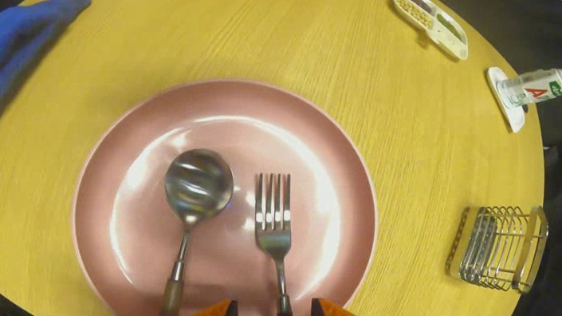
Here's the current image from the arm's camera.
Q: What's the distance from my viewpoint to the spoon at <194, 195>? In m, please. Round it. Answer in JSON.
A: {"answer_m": 0.13}
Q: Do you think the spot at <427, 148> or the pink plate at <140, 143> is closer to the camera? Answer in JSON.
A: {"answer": "pink plate at <140, 143>"}
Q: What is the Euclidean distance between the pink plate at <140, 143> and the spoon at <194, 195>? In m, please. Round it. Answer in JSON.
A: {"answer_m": 0.06}
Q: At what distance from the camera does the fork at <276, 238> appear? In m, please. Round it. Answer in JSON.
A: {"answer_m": 0.16}
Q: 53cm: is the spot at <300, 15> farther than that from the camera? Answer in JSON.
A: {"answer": false}
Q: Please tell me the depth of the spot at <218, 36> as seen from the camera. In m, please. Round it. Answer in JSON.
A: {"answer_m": 0.18}
